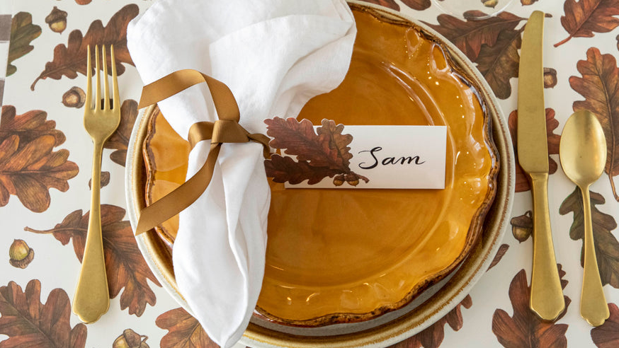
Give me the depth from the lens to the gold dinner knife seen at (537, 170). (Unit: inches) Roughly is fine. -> Roughly 23 inches.
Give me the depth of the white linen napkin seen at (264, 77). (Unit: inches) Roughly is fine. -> Roughly 20 inches.
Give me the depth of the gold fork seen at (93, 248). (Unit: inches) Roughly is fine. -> Roughly 23 inches.
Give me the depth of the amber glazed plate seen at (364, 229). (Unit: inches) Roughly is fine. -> Roughly 22 inches.
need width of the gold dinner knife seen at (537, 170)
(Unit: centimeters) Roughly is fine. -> 2 centimeters, roughly.
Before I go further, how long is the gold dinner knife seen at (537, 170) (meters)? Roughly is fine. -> Looks like 0.21 meters.
